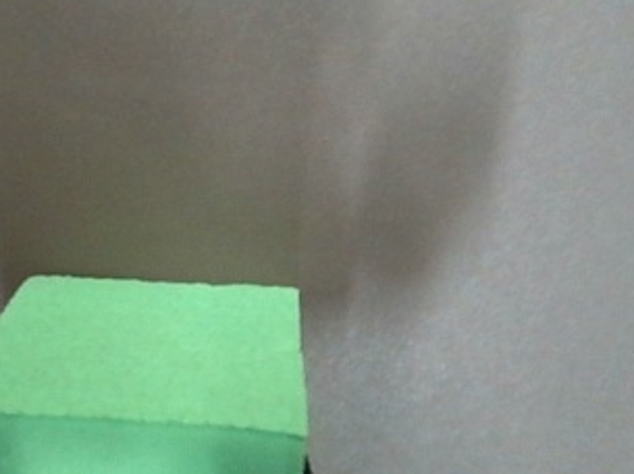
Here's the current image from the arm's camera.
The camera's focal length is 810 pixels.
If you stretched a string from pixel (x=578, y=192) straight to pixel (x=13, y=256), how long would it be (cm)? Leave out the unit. 12.1
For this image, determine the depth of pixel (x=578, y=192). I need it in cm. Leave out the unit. 17.1
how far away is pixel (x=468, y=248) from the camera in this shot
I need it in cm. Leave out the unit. 17.5
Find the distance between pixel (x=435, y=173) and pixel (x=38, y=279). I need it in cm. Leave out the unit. 8.8
